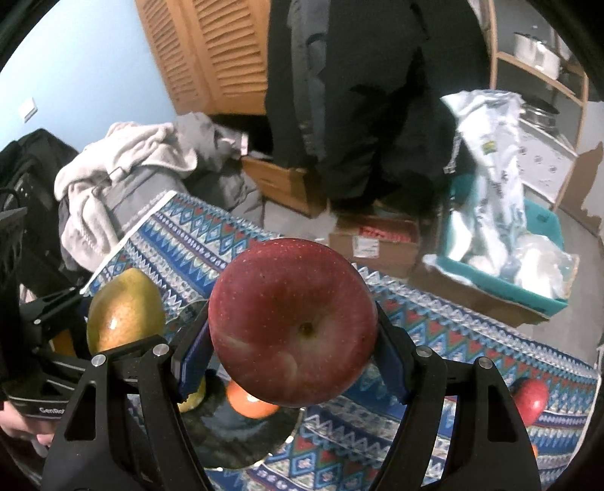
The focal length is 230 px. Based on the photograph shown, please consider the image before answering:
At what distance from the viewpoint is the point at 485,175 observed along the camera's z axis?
0.933 ft

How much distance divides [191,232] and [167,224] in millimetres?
73

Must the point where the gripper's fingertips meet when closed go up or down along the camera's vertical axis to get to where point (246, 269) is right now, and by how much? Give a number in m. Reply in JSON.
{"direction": "up", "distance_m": 0.027}

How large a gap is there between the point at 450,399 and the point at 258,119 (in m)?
1.061

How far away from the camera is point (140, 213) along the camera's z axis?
51.4 centimetres

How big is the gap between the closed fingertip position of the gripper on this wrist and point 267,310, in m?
0.048

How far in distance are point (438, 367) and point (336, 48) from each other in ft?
1.435

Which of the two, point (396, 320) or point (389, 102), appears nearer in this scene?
point (396, 320)

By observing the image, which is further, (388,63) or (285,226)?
(285,226)

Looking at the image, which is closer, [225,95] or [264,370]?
[264,370]

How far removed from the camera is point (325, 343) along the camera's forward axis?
8.6cm

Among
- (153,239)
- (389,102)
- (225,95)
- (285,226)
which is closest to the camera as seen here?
(389,102)

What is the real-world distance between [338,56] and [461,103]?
0.712ft

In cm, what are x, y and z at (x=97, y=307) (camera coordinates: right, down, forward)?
(-14.3, 4.7, 12.2)

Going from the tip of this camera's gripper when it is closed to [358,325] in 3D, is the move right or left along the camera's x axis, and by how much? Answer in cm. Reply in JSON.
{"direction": "right", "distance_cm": 2.5}

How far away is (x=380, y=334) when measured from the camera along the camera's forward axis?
91 millimetres

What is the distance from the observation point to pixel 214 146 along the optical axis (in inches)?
28.70

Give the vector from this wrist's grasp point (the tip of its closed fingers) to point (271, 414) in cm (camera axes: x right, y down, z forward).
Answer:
(-2.6, 16.6, 9.4)

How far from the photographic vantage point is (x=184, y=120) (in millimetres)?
691

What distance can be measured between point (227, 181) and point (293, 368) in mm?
872

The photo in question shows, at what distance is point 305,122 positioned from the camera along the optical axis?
47.1 centimetres

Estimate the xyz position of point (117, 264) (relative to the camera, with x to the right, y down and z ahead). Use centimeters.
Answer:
(-41.4, 4.8, 43.8)

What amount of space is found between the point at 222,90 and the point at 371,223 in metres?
0.677

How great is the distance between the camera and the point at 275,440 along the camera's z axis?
200 mm

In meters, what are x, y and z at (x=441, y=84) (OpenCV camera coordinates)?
(0.265, -0.284, 0.274)

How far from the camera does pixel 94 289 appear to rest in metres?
0.400

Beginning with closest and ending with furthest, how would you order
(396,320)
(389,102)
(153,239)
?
(396,320)
(389,102)
(153,239)
